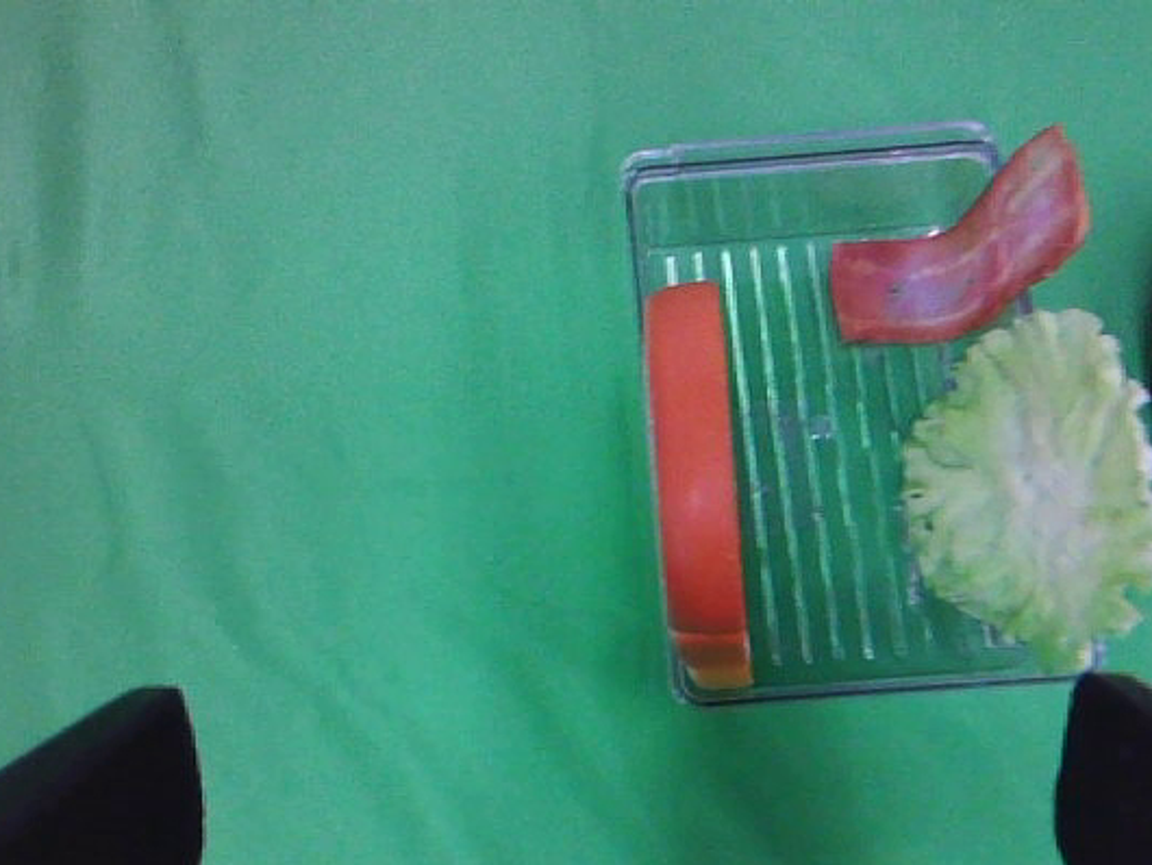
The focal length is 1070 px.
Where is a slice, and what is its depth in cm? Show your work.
Position in the image: (687, 357)
Endpoints: (656, 489), (732, 484)
Apparent size = √((732 - 656)² + (489 - 484)²) = 76 px
True size ≈ 1.9 cm
Distance = focal length · true size / apparent size = 1070 · 1.9 / 76 = 26.8 cm
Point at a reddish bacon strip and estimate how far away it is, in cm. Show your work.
Position in the image: (933, 287)
Endpoints: (839, 323), (1082, 189)
Apparent size = √((1082 - 839)² + (323 - 189)²) = 277 px
True size ≈ 9.8 cm
Distance = focal length · true size / apparent size = 1070 · 9.8 / 277 = 37.9 cm
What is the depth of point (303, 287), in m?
0.42
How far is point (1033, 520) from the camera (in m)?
0.36
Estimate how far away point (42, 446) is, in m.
0.40
